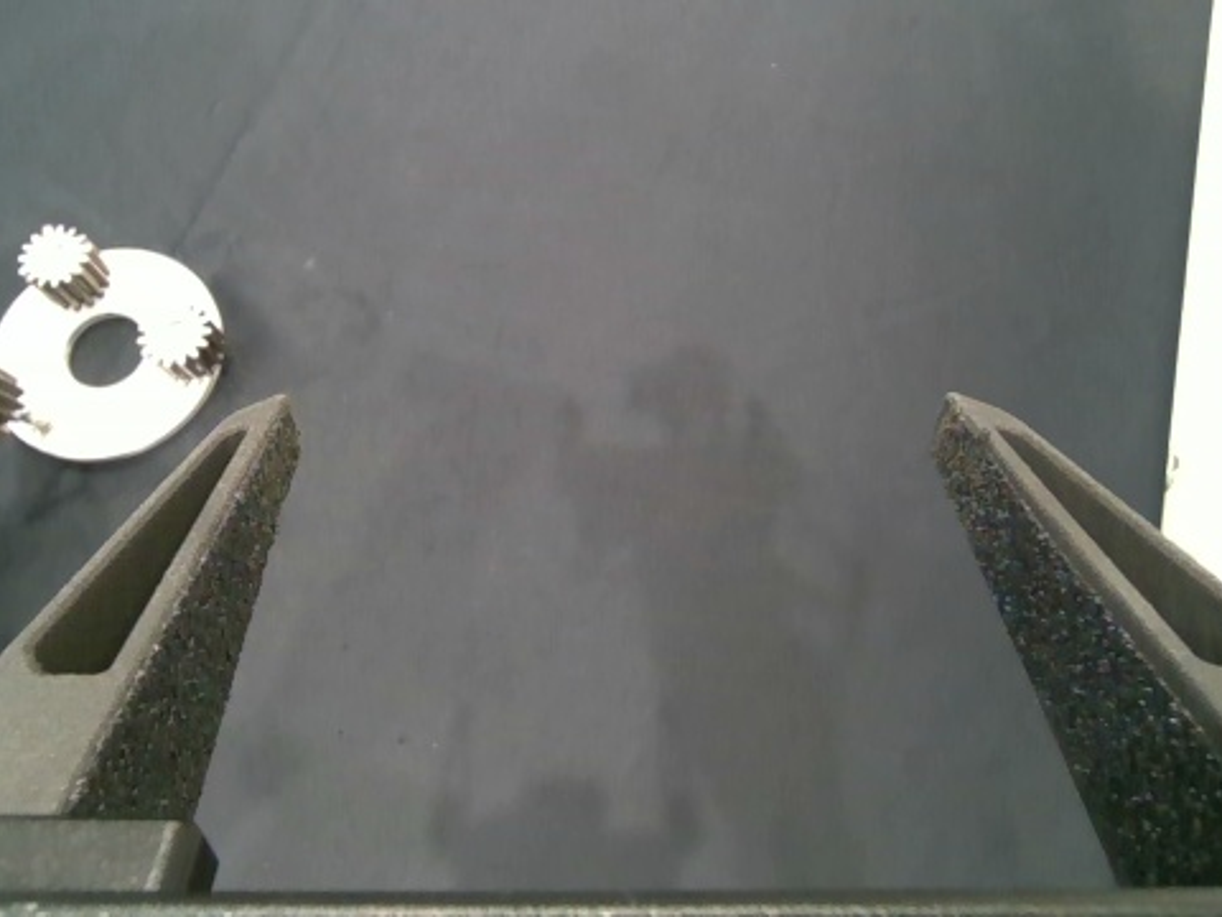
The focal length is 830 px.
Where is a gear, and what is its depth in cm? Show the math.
Position in the image: (59, 266)
Endpoints: (47, 293), (86, 237)
Apparent size = √((86 - 47)² + (293 - 237)²) = 68 px
Actual size ≈ 4.0 cm
Distance from the camera = focal length · actual size / apparent size = 830 · 4.0 / 68 = 48.8 cm
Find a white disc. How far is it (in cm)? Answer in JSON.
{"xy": [95, 421], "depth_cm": 48.3}
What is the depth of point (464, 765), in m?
0.427
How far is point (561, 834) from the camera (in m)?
0.416
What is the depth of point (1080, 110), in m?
0.558
